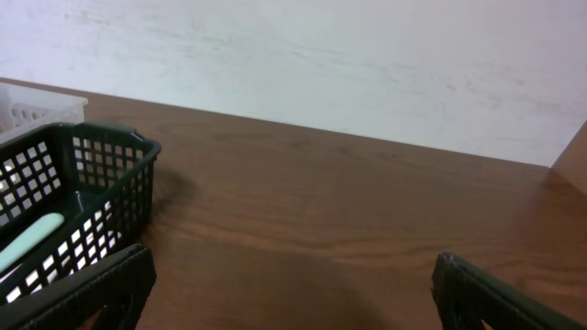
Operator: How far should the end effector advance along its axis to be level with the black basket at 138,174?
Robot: ~17.0 centimetres
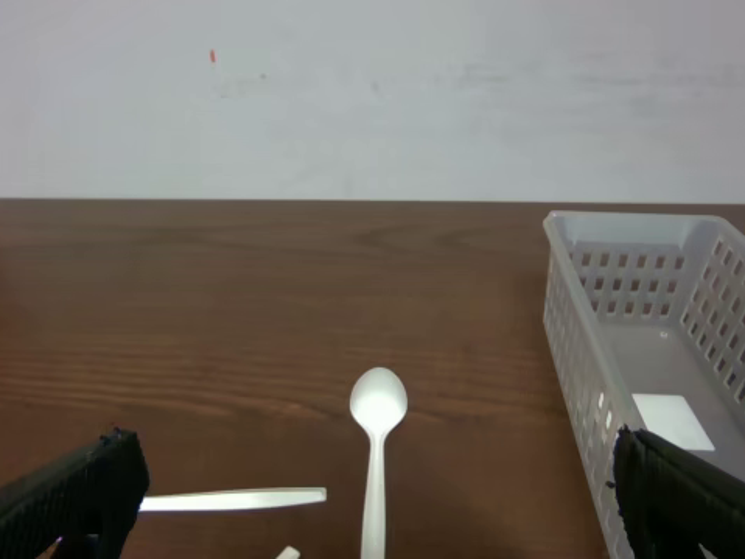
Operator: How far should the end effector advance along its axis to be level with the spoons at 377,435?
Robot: ~16.2 centimetres
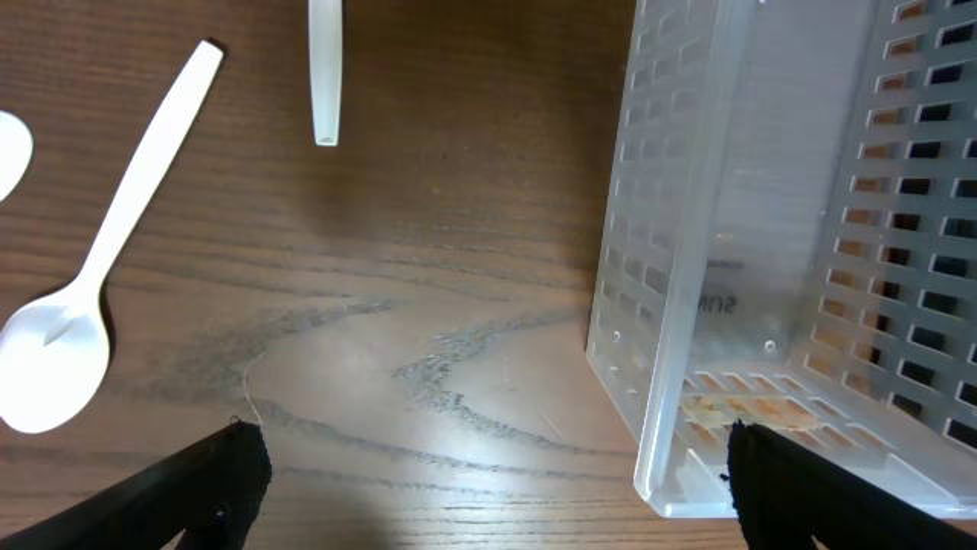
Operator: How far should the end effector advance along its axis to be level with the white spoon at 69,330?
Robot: ~8.5 centimetres
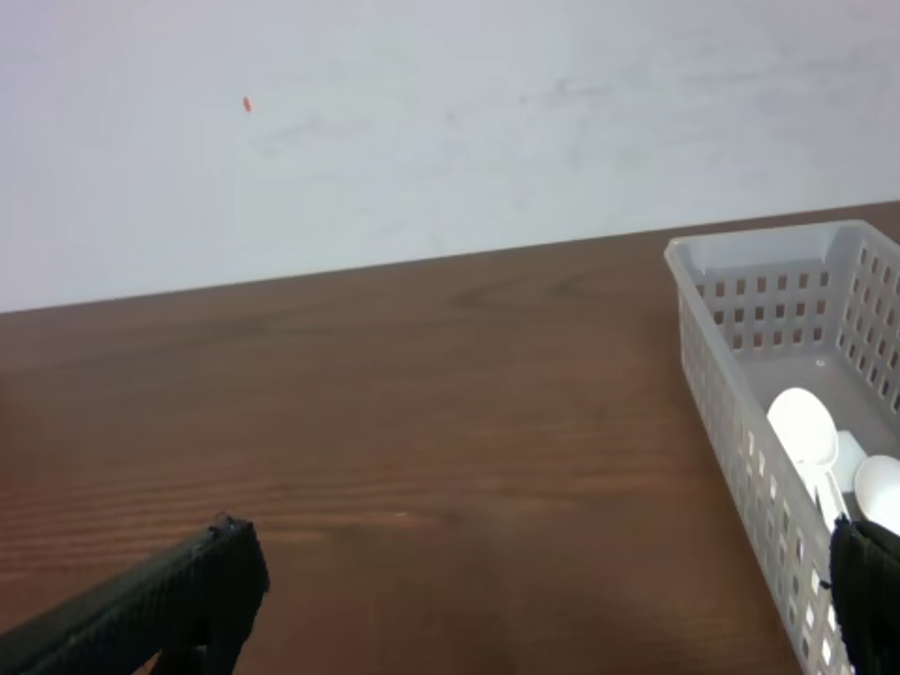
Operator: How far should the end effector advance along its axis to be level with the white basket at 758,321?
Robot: ~29.5 centimetres
